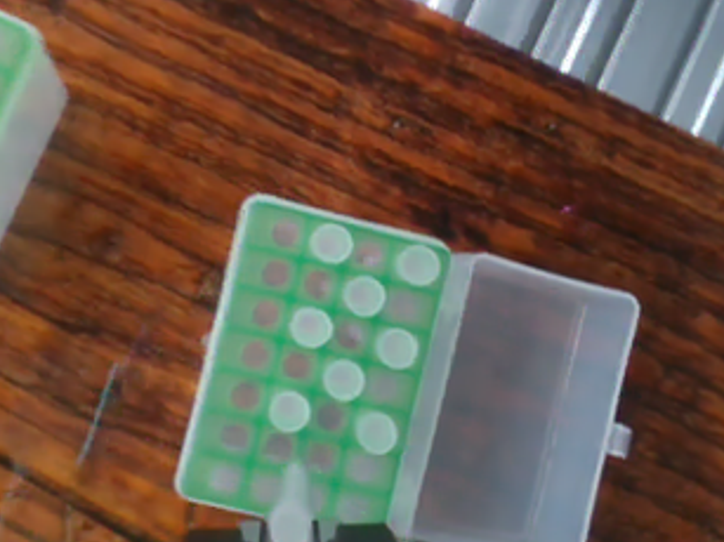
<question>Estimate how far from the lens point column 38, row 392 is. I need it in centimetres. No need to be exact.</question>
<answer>54</answer>
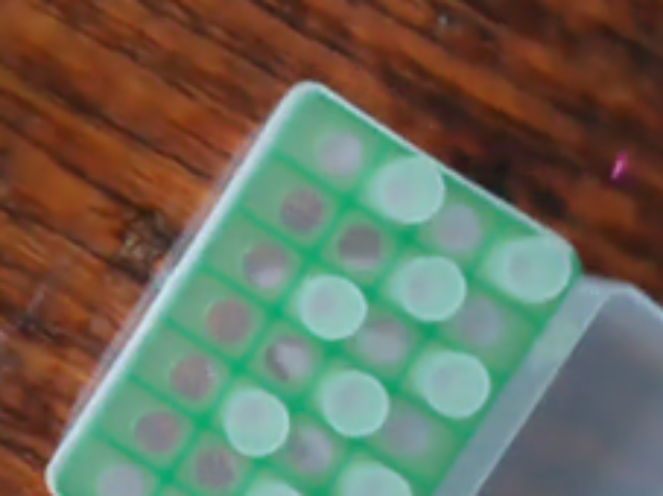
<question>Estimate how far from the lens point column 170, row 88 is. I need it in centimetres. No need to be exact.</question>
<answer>46</answer>
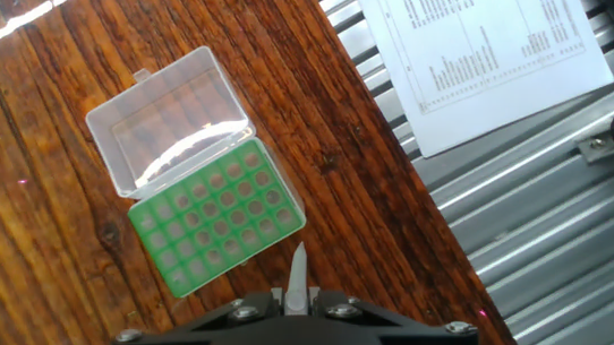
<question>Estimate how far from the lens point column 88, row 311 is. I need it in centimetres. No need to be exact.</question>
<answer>57</answer>
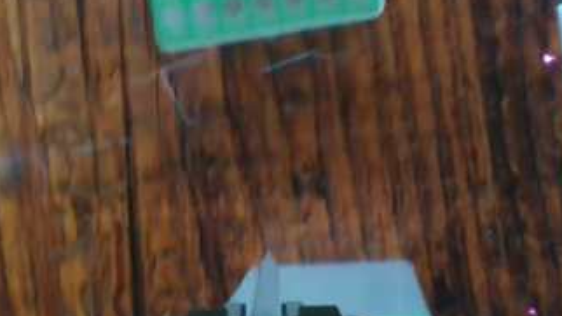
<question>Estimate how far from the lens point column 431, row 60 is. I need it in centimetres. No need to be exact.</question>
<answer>54</answer>
